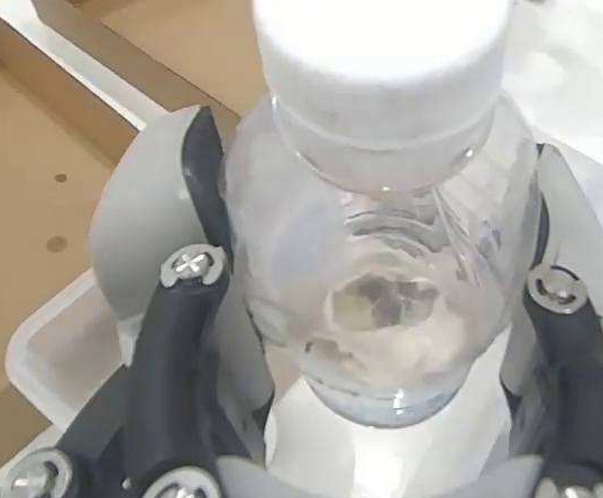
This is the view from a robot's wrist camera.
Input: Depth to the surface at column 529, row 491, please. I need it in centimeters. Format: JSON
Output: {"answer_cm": 6.6}
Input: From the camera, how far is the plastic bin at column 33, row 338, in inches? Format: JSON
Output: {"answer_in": 10.1}
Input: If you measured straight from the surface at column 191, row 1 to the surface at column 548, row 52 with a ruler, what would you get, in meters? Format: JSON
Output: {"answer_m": 0.386}
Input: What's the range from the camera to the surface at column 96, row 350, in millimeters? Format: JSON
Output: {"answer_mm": 308}
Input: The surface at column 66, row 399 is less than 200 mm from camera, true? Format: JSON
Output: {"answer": false}
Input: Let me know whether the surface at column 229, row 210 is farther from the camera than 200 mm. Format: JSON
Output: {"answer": false}
